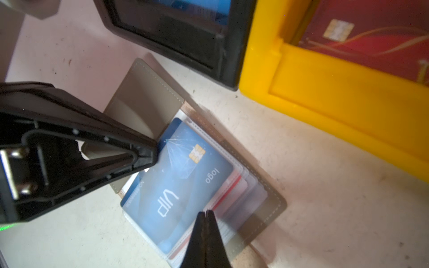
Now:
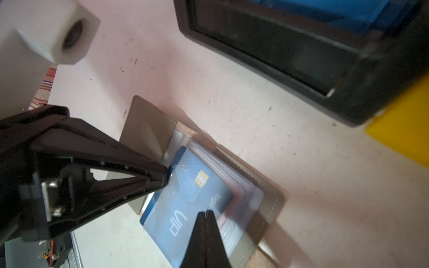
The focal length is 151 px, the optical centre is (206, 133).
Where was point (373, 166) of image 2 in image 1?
[261, 121]
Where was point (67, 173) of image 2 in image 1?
moved
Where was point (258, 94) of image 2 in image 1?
[183, 80]
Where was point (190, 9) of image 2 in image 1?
[109, 7]
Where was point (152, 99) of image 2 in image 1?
[91, 97]
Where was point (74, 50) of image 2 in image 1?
moved
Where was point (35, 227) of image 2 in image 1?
moved
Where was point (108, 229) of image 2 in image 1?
[55, 246]
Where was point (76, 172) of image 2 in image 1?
moved
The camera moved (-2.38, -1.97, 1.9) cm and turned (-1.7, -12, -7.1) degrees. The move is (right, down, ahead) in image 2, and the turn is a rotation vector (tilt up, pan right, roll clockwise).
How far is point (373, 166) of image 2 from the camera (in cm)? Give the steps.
Same point in image 1: (261, 121)
Lens distortion: small
Corrected for the turn = (261, 121) rotated by (1.7, 12, 7.1) degrees = (302, 125)
Disparity in x = 302 − 373 = -71 px
Pixels from centre = 302 − 206 = 96 px
Depth = (focal length × move right − pixels from centre × move ahead) ÷ disparity = (151 × (-2.38) − 96 × 1.9) ÷ (-71) = (-359.38 − 182.4) ÷ (-71) = -541.78 ÷ (-71) = 7.6 cm
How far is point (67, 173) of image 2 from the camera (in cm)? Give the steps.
Same point in image 1: it moved, so can't triangulate
Depth by eye ≈ 9.3 cm
